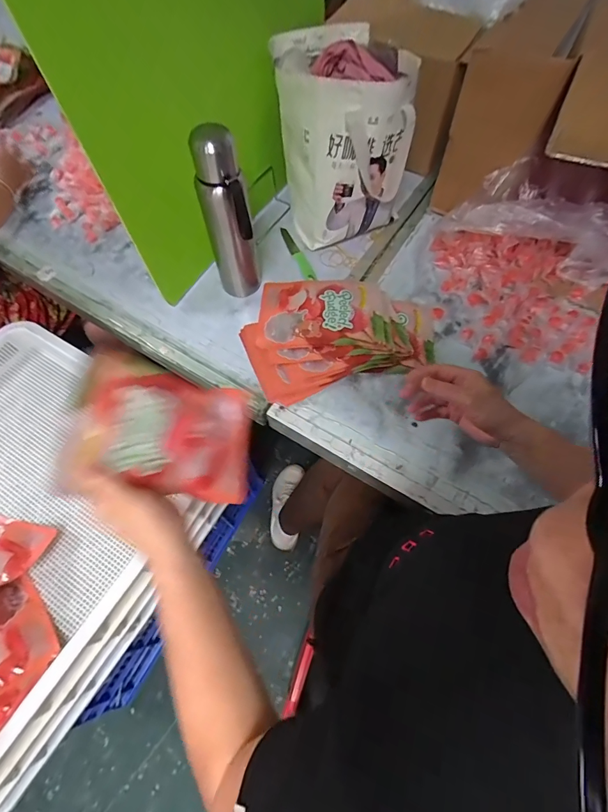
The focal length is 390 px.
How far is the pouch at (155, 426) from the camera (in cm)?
46.9
